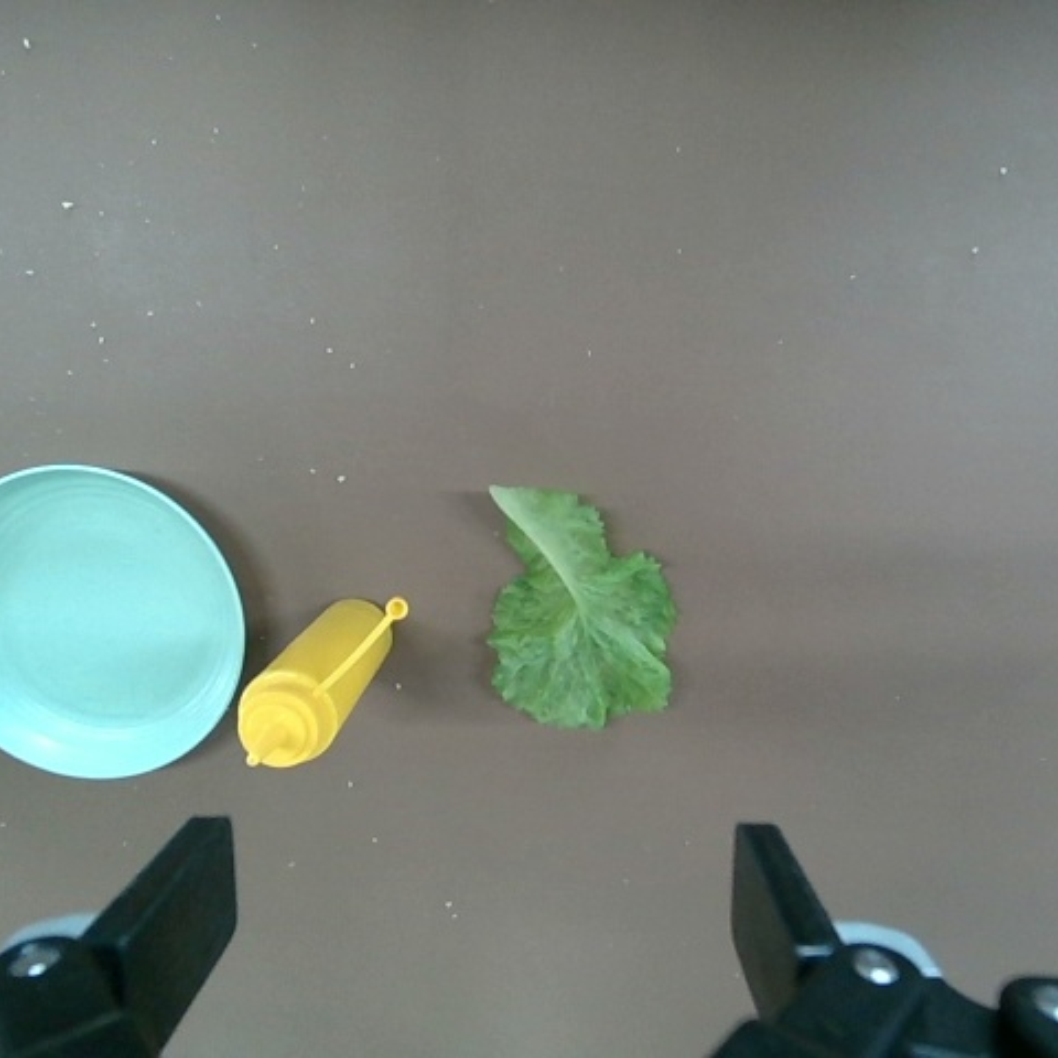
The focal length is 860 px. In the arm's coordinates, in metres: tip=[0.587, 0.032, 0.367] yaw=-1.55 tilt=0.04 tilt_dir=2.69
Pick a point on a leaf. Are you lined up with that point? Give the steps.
Leaf: pixel (583, 627)
Spot straight below the gripper: (535, 541)
Gap right in the picture ≈ 0.029 m
Gap up in the picture ≈ -0.052 m
Picture right, in the arm's axes = (cos(yaw), sin(yaw)) = (cos(-1.55), sin(-1.55)) = (0.021, -1.000)
Picture up, in the arm's axes = (-sin(yaw), cos(yaw)) = (1.000, 0.021)
Move = gap right * picture right + gap up * picture up = 0.029 * (0.021, -1.000) + (-0.052) * (1.000, 0.021) = (-0.051, -0.030) m
Goal = tip + move = (0.587, 0.032) + (-0.051, -0.030) = (0.536, 0.002) m
Length of the move = sqrt((-0.051)^2 + (-0.030)^2) = 0.059 m
Lined up (within 0.02 m)? 0.059 >= 0.02, so no
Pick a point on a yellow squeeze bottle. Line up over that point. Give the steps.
Yellow squeeze bottle: pixel (294, 706)
Spot straight below the gripper: (535, 541)
Gap right in the picture ≈ -0.107 m
Gap up in the picture ≈ -0.052 m
Picture right, in the arm's axes = (cos(yaw), sin(yaw)) = (cos(-1.55), sin(-1.55)) = (0.021, -1.000)
Picture up, in the arm's axes = (-sin(yaw), cos(yaw)) = (1.000, 0.021)
Move = gap right * picture right + gap up * picture up = -0.107 * (0.021, -1.000) + (-0.052) * (1.000, 0.021) = (-0.054, 0.106) m
Goal = tip + move = (0.587, 0.032) + (-0.054, 0.106) = (0.533, 0.138) m
Length of the move = sqrt((-0.054)^2 + 0.106^2) = 0.119 m
Lined up already (within 0.02 m)? 0.119 >= 0.02, so no
